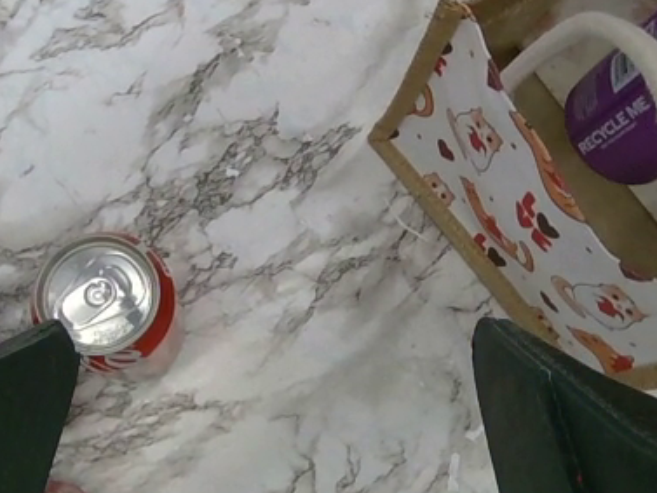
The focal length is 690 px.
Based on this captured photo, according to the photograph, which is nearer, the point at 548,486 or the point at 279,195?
the point at 548,486

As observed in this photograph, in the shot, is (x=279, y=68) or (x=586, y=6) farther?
(x=279, y=68)

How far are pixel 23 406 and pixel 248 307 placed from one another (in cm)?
29.9

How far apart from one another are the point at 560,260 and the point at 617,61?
3.77 inches

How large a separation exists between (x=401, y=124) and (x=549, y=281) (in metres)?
0.132

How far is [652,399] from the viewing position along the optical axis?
0.321 feet

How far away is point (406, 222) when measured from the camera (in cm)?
44.9

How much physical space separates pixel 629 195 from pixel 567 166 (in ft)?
0.156

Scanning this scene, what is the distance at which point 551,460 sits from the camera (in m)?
0.105

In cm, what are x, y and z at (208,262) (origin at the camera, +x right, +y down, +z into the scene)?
(-7.5, 1.0, 42.3)

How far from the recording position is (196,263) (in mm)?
422

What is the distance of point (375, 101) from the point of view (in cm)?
46.8

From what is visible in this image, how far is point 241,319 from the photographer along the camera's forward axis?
1.368 ft

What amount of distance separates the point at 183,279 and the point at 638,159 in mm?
261

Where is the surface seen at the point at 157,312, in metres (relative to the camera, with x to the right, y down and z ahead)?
(-0.075, 0.029, 0.299)

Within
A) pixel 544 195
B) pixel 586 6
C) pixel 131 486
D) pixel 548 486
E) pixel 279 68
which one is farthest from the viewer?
pixel 279 68

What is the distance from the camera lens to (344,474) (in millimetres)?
403

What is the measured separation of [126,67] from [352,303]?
0.709ft

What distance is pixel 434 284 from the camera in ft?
1.445

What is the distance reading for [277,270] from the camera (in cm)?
42.8

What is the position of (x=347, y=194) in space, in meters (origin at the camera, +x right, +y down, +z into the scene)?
(0.012, -0.034, 0.448)

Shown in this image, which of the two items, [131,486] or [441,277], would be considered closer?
[131,486]

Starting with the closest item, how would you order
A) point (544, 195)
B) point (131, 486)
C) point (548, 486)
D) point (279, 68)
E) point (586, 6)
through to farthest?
point (548, 486) → point (544, 195) → point (131, 486) → point (586, 6) → point (279, 68)
